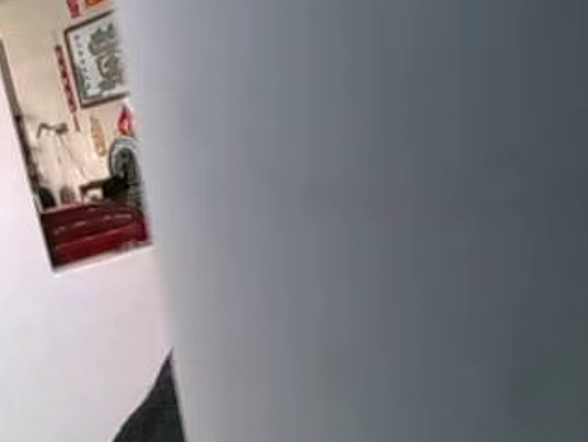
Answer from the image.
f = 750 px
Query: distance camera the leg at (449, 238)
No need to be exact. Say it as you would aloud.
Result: Four centimetres
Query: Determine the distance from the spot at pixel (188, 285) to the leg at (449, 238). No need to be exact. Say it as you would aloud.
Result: Two centimetres
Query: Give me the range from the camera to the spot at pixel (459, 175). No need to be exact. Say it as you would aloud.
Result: Four centimetres
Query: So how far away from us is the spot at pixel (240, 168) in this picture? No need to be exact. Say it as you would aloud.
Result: Four centimetres
